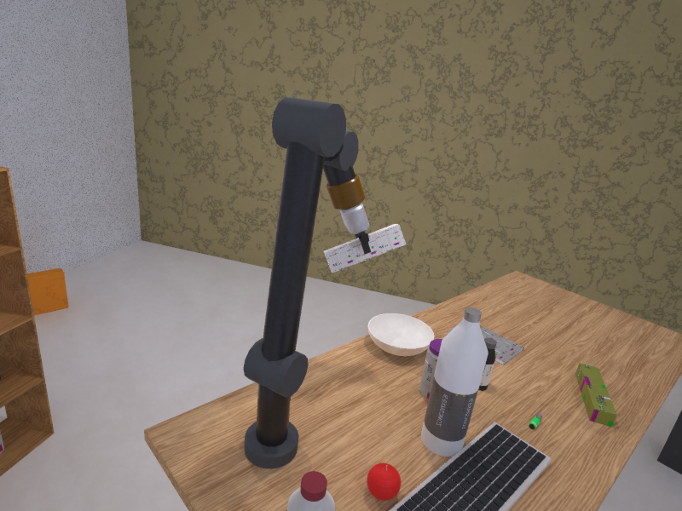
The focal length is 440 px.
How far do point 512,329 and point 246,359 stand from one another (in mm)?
970

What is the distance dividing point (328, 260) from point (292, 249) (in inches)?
10.88

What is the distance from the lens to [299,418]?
94.2 cm

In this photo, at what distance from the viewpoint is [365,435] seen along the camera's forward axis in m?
0.917

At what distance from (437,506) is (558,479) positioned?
0.283 meters

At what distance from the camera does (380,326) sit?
4.242 ft

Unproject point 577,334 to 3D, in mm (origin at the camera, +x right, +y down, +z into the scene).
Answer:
(772, 257, 1430)

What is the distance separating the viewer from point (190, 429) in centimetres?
88.1

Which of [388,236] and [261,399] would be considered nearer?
[261,399]

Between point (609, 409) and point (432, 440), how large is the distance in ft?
1.527

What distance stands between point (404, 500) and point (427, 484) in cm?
5.8

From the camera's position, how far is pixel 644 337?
1458 mm

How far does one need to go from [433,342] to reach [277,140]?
1.989 feet

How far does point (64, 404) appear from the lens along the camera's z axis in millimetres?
2156

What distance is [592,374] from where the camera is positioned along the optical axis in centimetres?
115.4

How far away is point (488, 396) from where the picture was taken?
1.081m

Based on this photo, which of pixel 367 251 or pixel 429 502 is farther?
pixel 367 251

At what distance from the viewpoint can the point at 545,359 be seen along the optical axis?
1265 mm

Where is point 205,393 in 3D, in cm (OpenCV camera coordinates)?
(-72.5, 73.9, 233.5)

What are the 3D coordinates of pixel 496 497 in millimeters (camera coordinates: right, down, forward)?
(280, 436, 788)
